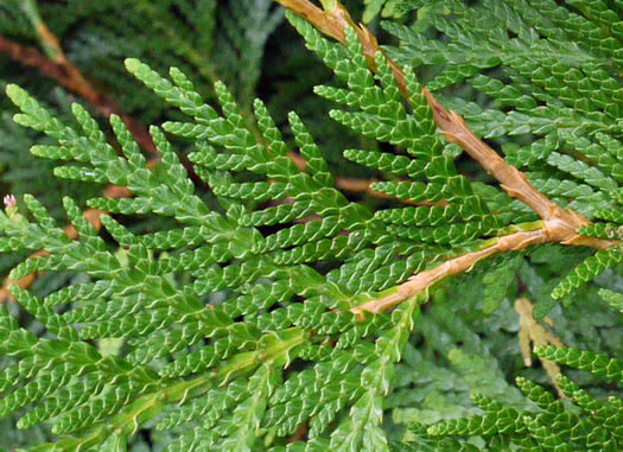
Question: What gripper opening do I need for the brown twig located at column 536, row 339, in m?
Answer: 0.006m.

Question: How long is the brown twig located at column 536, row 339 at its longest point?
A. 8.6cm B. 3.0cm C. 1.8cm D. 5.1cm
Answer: C.

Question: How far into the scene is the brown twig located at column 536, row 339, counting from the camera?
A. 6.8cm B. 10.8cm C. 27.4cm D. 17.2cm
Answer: D.

